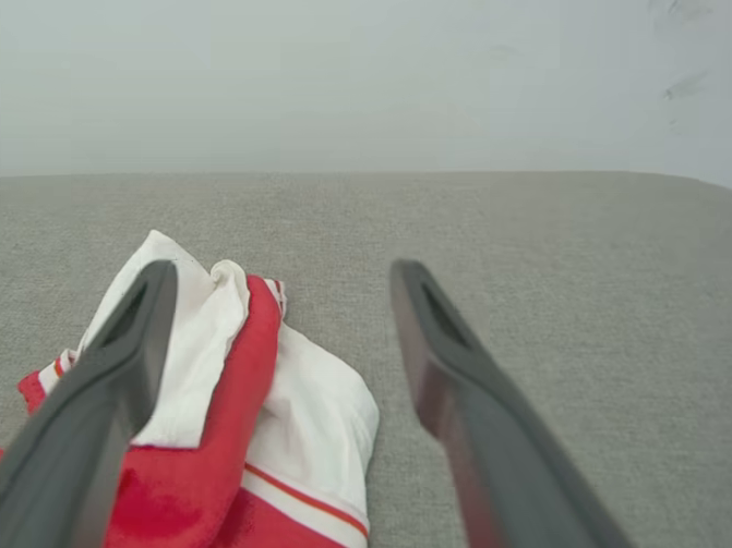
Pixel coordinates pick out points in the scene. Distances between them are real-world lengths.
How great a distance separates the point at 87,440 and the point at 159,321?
0.026 meters

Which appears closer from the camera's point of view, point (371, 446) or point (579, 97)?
point (371, 446)

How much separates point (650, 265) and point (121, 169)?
0.605 metres

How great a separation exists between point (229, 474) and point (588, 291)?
25.1 cm

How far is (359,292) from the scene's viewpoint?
1.109 feet

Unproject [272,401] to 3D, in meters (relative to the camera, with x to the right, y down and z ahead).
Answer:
(-0.045, 0.061, 0.254)

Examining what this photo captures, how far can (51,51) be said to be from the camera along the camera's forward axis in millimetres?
579

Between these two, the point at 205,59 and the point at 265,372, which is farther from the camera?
the point at 205,59

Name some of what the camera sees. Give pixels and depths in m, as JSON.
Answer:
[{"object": "garment", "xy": [238, 502], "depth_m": 0.212}]

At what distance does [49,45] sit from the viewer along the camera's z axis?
0.575m

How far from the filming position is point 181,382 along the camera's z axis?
0.734 ft

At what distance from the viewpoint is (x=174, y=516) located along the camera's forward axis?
19.0 centimetres

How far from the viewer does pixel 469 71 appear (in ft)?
2.023

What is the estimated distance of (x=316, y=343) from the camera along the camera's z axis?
0.984ft

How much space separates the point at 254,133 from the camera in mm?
650

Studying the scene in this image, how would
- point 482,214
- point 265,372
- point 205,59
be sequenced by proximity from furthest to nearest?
point 205,59
point 482,214
point 265,372

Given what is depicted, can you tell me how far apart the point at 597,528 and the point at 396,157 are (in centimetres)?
63.5

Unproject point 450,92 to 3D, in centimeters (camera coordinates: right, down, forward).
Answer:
(9.6, -21.2, 63.0)
